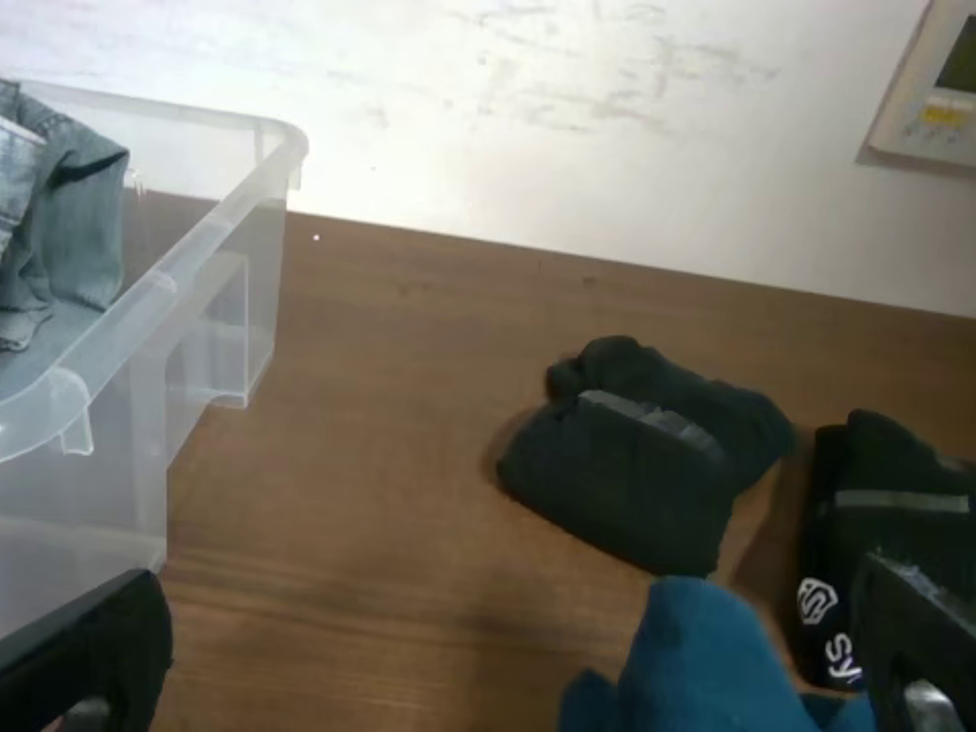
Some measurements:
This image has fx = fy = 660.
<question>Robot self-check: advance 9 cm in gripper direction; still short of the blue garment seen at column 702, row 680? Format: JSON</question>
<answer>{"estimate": false}</answer>
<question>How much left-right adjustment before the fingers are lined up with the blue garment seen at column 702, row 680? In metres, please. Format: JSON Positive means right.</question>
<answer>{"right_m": 0.052}</answer>
